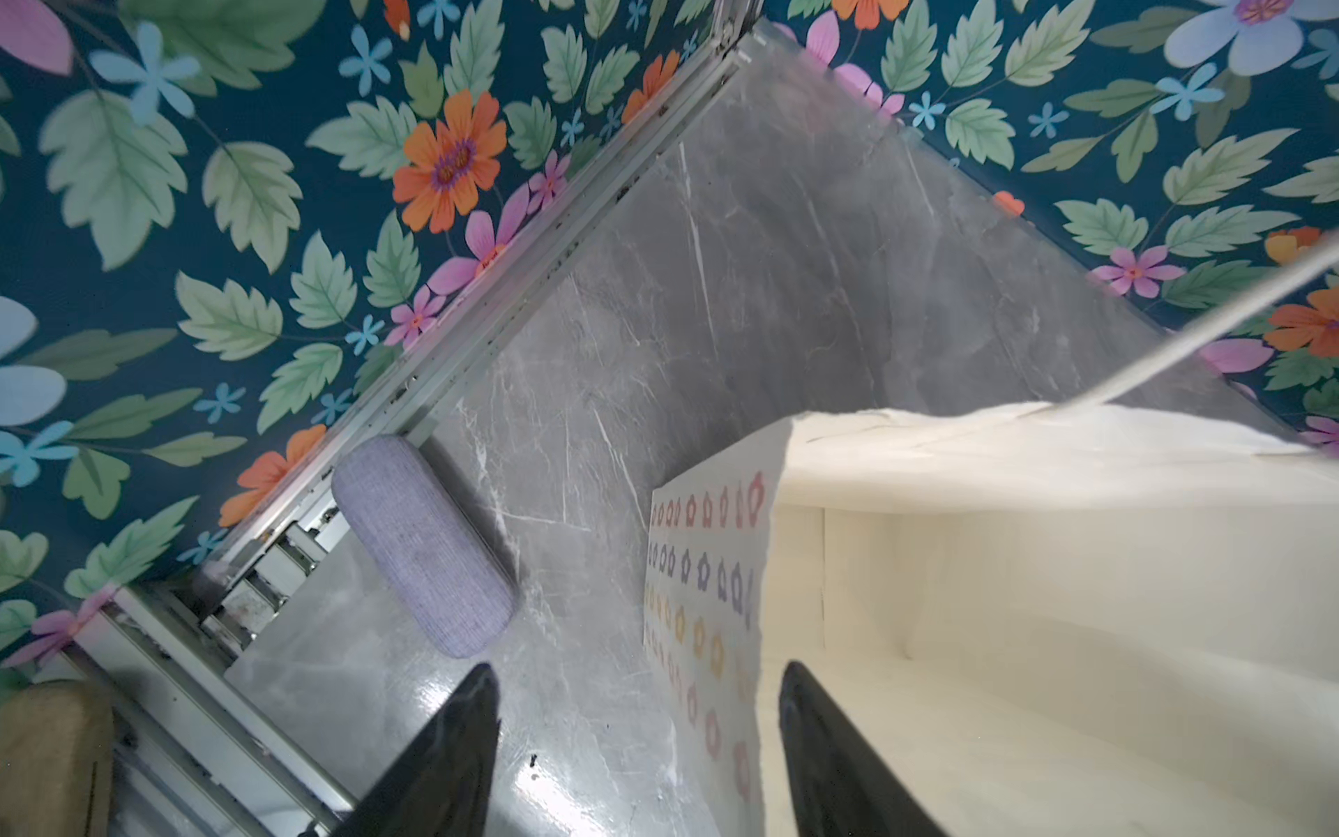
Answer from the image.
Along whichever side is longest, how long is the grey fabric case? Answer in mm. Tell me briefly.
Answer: Estimated 154 millimetres.
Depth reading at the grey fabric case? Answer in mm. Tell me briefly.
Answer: Somewhere near 310 millimetres.
